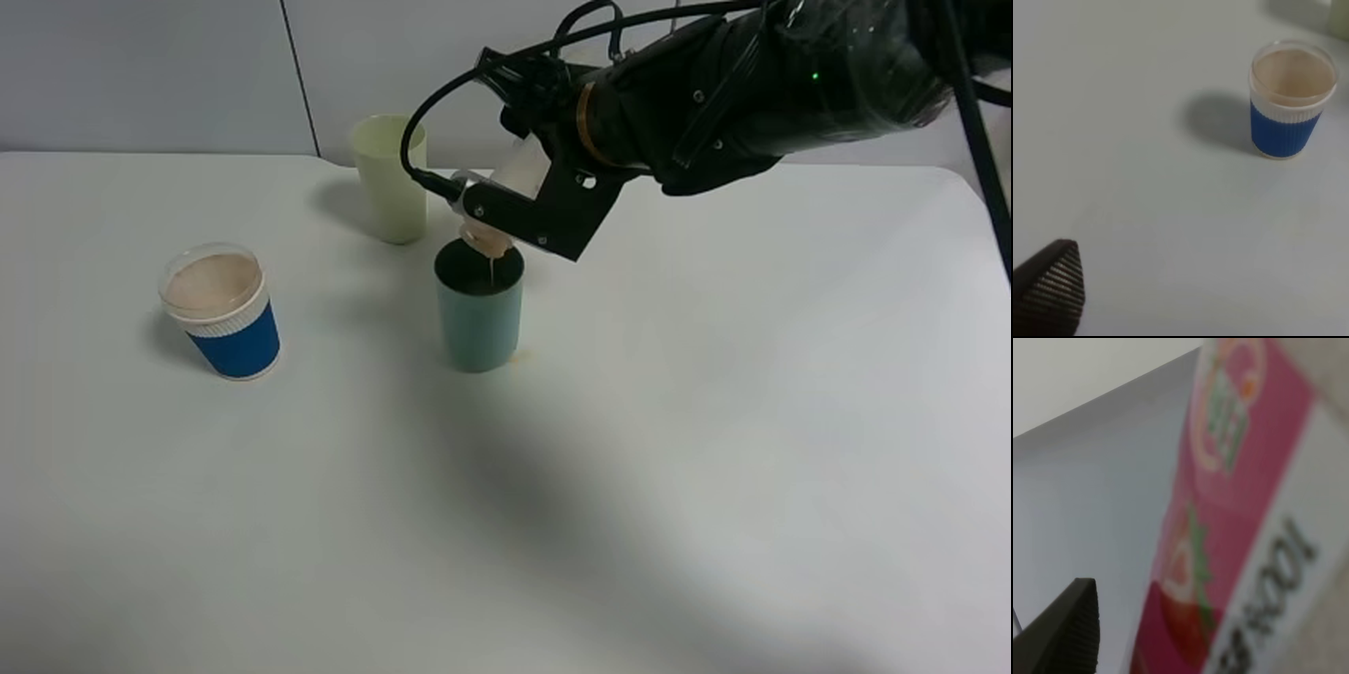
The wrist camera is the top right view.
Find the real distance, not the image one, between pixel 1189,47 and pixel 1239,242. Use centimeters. 15.9 centimeters
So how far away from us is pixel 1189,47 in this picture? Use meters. 0.320 meters
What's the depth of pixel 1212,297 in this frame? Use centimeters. 22.0 centimeters
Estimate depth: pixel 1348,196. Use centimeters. 24.7 centimeters
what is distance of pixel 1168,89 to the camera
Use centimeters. 29.9 centimeters
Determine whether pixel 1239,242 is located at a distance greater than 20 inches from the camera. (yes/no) no
